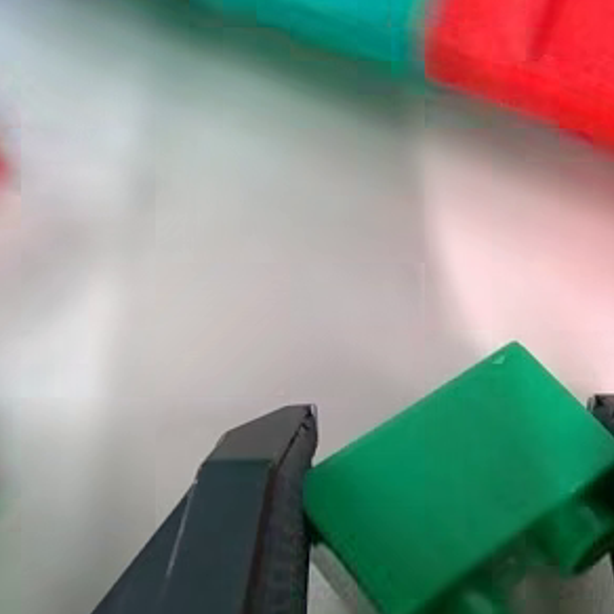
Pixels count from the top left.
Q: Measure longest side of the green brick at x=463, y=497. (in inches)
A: approx. 1.2 inches
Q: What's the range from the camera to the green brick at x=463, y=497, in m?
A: approx. 0.085 metres
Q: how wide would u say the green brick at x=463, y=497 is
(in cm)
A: approx. 2.1 centimetres
